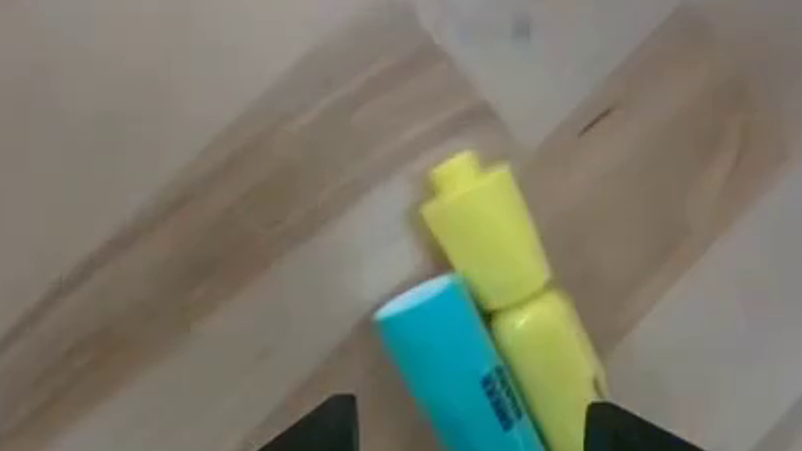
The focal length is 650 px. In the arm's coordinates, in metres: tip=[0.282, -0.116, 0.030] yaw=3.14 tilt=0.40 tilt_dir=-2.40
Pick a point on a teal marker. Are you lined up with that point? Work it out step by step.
Teal marker: at (476, 429)
Going straight down, the gripper lands at: (480, 427)
Offset right in the image ≈ -0.001 m
Offset up in the image ≈ -0.001 m
Image right, in the arm's axes = (cos(yaw), sin(yaw)) = (cos(3.14), sin(3.14)) = (-1.000, 0.002)
Image up, in the arm's axes = (-sin(yaw), cos(yaw)) = (-0.002, -1.000)
Move = offset right × image right + offset up × image up = -0.001 × (-1.000, 0.002) + (-0.001) × (-0.002, -1.000) = (0.001, 0.001) m
Target = tip + move = (0.282, -0.116) + (0.001, 0.001) = (0.283, -0.115) m
Length of the move = √(0.001² + 0.001²) = 0.001 m
Lined up (within 0.02 m)? 0.001 < 0.02, so yes
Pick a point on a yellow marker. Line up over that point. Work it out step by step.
Yellow marker: at (526, 319)
Going straight down, the gripper lands at: (480, 427)
Offset right in the image ≈ 0.009 m
Offset up in the image ≈ 0.018 m
Image right, in the arm's axes = (cos(yaw), sin(yaw)) = (cos(3.14), sin(3.14)) = (-1.000, 0.002)
Image up, in the arm's axes = (-sin(yaw), cos(yaw)) = (-0.002, -1.000)
Move = offset right × image right + offset up × image up = 0.009 × (-1.000, 0.002) + 0.018 × (-0.002, -1.000) = (-0.009, -0.018) m
Target = tip + move = (0.282, -0.116) + (-0.009, -0.018) = (0.273, -0.134) m
Length of the move = √((-0.009)² + (-0.018)²) = 0.02012 m
Lined up to begin with (within 0.02 m)? 0.02012 ≥ 0.02, so no
